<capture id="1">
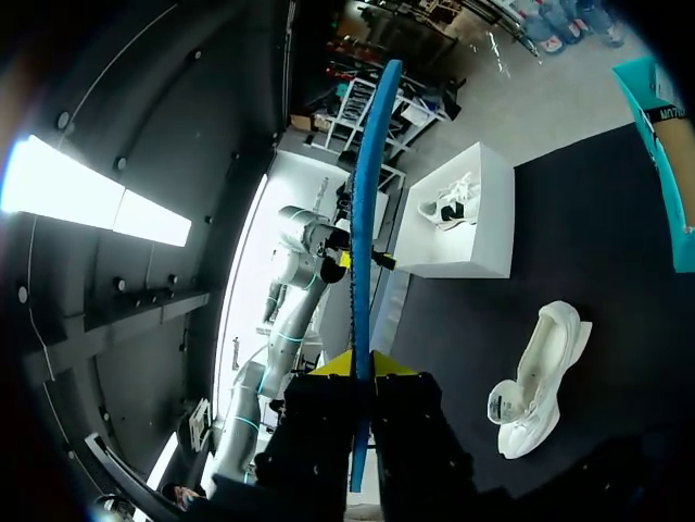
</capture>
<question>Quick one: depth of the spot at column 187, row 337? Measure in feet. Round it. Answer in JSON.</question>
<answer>{"estimate_ft": 12}</answer>
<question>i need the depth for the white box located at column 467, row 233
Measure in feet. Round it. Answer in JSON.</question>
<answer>{"estimate_ft": 2}</answer>
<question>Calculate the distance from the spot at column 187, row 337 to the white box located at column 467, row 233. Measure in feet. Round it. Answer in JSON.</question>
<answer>{"estimate_ft": 18}</answer>
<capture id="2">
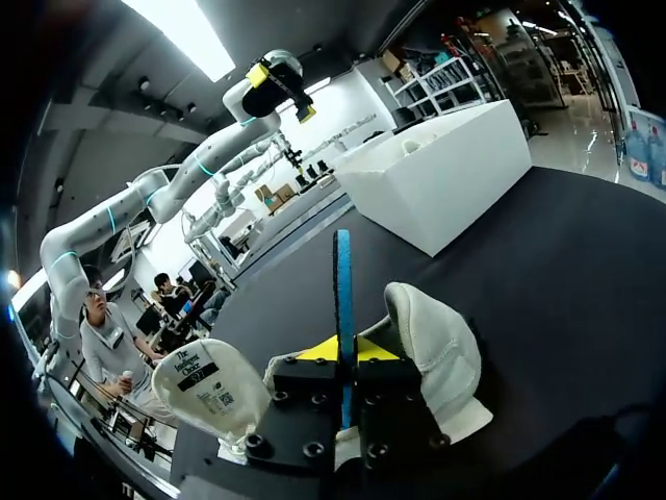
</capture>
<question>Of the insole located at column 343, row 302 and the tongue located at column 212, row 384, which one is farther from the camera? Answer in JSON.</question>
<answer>{"estimate": "tongue"}</answer>
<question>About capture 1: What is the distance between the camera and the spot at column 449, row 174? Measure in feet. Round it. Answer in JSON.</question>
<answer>{"estimate_ft": 2}</answer>
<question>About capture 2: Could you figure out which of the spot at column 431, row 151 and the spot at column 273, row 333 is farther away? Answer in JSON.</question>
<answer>{"estimate": "spot at column 273, row 333"}</answer>
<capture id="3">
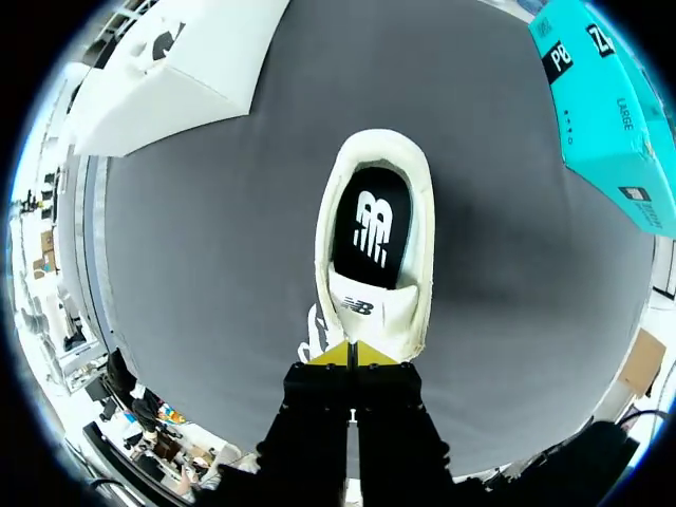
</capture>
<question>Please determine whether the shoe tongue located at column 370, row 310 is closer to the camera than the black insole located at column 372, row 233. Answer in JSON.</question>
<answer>{"estimate": true}</answer>
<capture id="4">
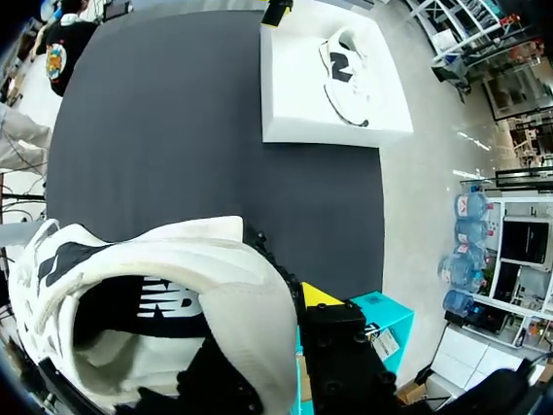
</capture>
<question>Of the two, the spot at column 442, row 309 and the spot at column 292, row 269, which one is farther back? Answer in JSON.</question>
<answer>{"estimate": "spot at column 442, row 309"}</answer>
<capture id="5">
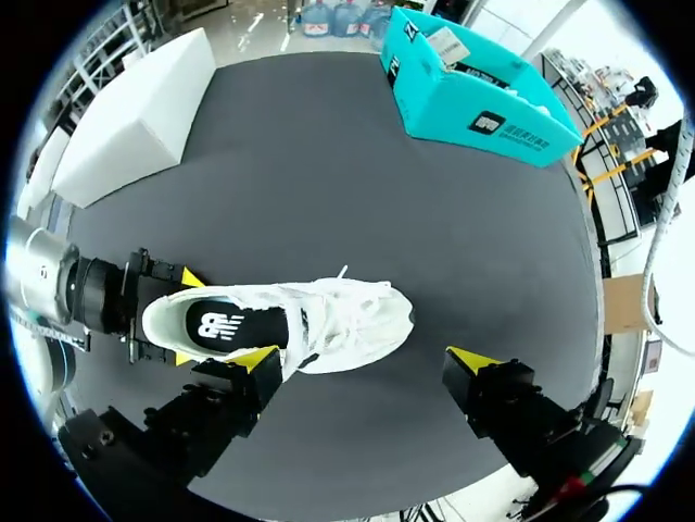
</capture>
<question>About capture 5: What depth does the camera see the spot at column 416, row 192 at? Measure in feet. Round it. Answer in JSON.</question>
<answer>{"estimate_ft": 1}</answer>
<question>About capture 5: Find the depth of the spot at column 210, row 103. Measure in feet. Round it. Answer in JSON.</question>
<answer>{"estimate_ft": 1}</answer>
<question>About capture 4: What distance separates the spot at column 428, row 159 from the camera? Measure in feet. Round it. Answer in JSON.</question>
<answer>{"estimate_ft": 5}</answer>
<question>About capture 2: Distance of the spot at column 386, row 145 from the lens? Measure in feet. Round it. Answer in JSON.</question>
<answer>{"estimate_ft": 2}</answer>
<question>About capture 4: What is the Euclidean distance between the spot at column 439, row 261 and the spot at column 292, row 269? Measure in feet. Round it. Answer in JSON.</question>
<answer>{"estimate_ft": 7}</answer>
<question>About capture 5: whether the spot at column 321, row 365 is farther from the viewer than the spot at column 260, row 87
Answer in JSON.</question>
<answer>{"estimate": false}</answer>
